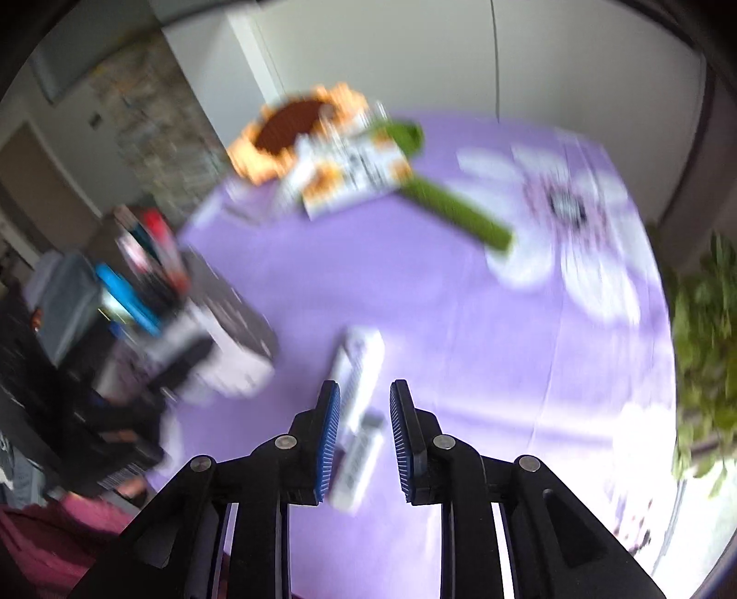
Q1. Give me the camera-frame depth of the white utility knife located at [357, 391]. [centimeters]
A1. about 16.6 centimeters

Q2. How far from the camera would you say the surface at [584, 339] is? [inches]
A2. about 6.3 inches

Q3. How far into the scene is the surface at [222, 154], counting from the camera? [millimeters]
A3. about 819 millimeters

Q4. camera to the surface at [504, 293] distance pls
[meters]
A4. about 0.192 meters

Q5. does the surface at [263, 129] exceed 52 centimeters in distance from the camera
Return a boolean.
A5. false

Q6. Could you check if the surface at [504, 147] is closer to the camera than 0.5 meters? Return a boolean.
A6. true

